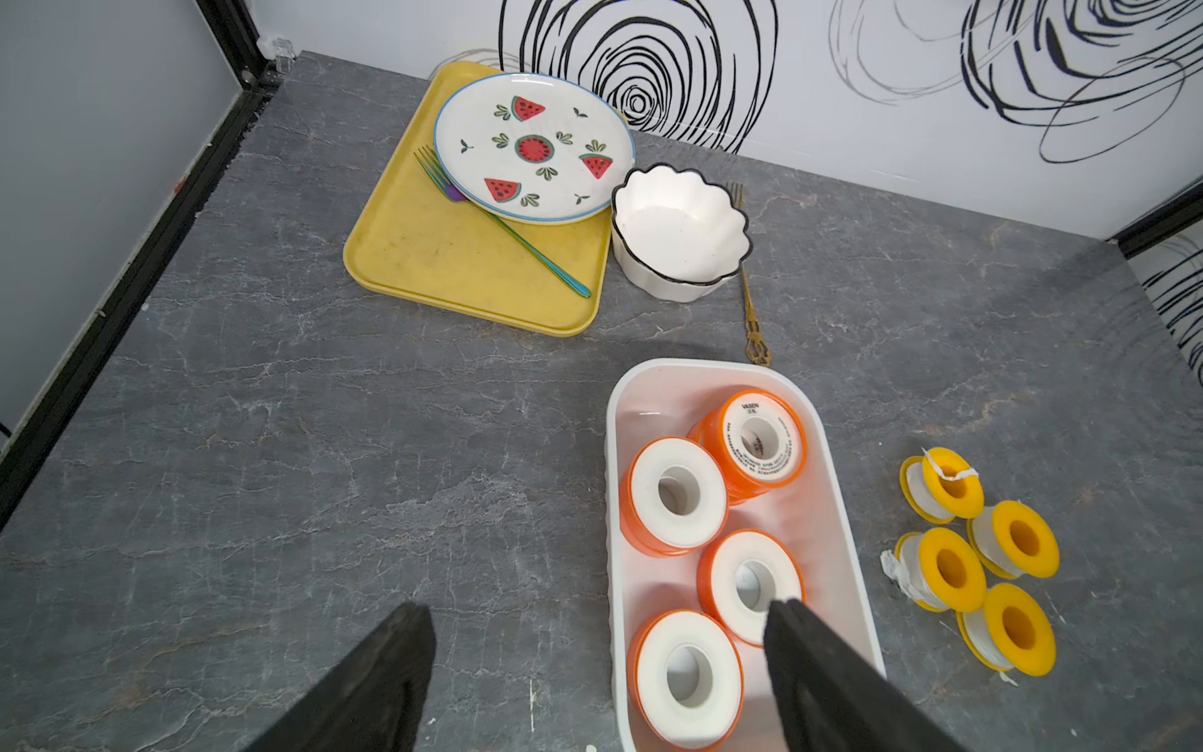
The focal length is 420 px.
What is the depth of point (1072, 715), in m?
0.326
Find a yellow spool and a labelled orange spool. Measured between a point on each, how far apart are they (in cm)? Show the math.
Yellow spool: pixel (1009, 622), depth ≈ 33.3 cm
Labelled orange spool: pixel (754, 437), depth ≈ 32.0 cm
Offset in the image plane ≈ 25.0 cm
Depth offset = 33.3 - 32.0 = 1.3 cm
Straight-line distance = √(offset in the image plane² + depth offset²) = √(25.0² + 1.3²) = 25.0 cm
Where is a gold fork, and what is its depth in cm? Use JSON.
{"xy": [758, 351], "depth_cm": 40.9}
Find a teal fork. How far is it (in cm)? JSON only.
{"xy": [423, 155], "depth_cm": 41.6}
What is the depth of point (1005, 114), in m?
0.505
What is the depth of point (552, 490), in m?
0.322
